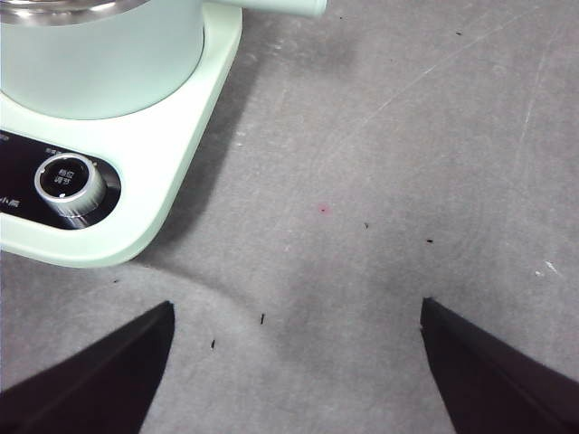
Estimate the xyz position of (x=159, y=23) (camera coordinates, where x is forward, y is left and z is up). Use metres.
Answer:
(0.235, 0.078, 0.110)

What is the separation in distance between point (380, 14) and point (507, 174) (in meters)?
0.211

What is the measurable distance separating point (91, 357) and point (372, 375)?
0.765ft

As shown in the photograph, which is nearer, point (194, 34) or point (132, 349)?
point (132, 349)

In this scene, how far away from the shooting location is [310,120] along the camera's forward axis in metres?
0.365

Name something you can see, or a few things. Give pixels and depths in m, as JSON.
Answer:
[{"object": "steamer", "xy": [99, 62], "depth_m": 0.233}]

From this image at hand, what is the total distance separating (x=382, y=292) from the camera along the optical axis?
1.016 feet

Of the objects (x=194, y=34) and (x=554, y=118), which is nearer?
(x=194, y=34)

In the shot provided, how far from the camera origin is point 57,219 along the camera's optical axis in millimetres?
240

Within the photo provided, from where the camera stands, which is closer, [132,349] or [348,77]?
[132,349]

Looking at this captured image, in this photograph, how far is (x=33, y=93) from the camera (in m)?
0.251

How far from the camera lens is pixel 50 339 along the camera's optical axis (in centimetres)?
26.5

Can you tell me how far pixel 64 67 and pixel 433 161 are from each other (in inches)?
11.35

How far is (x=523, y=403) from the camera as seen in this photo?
7.4 centimetres

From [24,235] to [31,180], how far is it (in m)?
0.035

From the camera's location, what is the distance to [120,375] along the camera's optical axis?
92 mm

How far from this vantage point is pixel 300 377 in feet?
0.909

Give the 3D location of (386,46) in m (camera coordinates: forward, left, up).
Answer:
(0.414, -0.091, 0.171)
